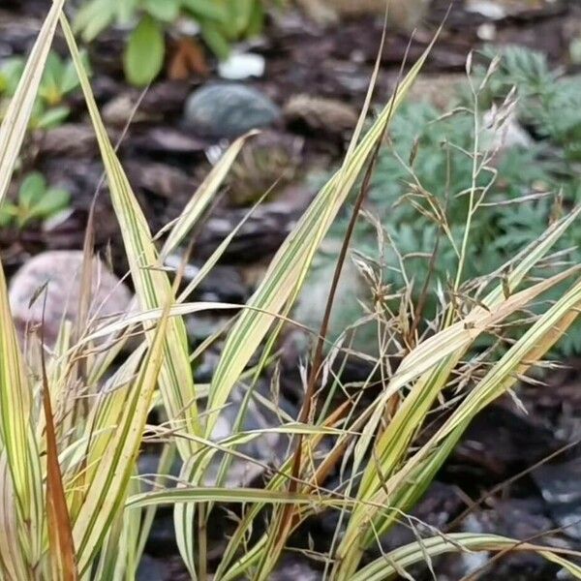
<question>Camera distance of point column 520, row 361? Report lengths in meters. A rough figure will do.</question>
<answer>0.73 meters</answer>
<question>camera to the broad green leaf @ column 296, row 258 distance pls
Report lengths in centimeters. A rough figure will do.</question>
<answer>75 centimeters</answer>
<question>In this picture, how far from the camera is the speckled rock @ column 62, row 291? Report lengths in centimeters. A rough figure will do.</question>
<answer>105 centimeters</answer>
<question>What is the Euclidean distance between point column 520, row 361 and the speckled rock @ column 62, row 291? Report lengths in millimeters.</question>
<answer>409 millimeters</answer>
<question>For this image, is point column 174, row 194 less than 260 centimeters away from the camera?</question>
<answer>yes</answer>
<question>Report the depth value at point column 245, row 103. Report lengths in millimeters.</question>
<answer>1414 millimeters</answer>
